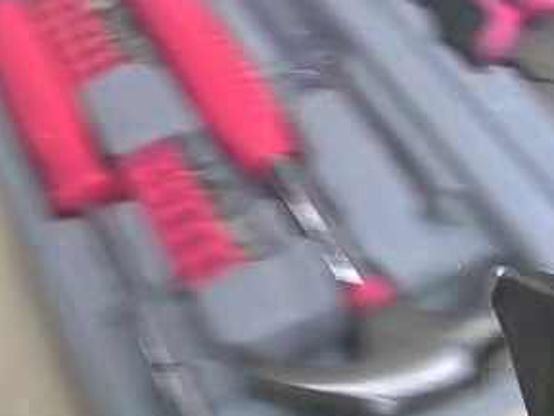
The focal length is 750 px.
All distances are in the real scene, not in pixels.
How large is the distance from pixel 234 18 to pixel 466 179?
0.093m

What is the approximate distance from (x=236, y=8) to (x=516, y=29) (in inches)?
3.48

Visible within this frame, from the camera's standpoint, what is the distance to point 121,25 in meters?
0.243

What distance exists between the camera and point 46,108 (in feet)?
0.729

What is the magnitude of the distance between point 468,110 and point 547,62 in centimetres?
3.1

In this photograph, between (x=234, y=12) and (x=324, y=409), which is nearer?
(x=324, y=409)

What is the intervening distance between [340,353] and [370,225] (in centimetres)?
3.7

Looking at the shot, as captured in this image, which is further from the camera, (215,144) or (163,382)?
(215,144)

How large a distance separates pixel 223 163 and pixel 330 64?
50 mm

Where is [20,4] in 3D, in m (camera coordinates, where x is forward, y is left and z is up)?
(0.247, 0.087, 0.069)

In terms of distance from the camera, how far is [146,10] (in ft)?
0.790

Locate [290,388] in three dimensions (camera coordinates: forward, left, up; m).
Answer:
(0.186, -0.003, -0.044)

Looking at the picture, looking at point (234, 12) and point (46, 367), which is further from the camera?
point (234, 12)

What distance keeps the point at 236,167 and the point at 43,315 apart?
0.069 meters

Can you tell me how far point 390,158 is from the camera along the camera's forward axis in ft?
0.715

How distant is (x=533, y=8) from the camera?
243 mm

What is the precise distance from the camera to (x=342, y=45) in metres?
0.242

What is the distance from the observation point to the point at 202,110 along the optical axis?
222mm

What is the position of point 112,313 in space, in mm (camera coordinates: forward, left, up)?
(193, 43, -27)

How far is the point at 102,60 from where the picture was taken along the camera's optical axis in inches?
9.17

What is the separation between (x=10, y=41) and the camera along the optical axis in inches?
9.28
